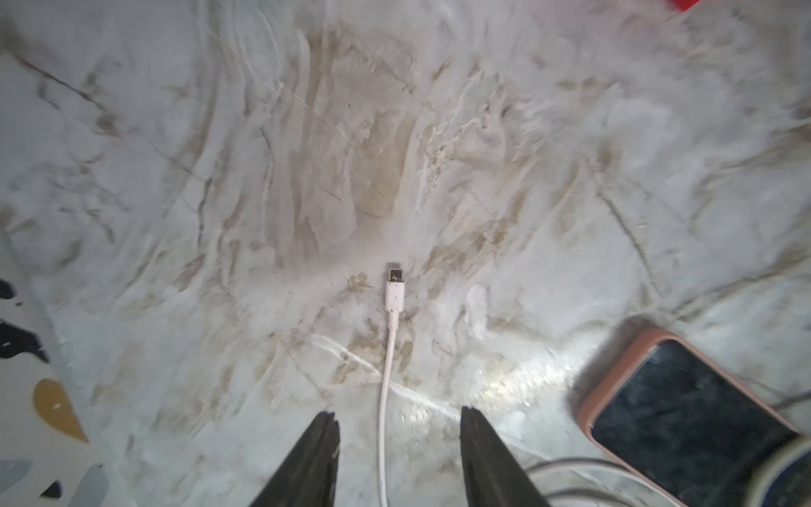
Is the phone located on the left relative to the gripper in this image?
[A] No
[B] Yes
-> [A] No
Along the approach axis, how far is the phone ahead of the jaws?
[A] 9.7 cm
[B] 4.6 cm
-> [B] 4.6 cm
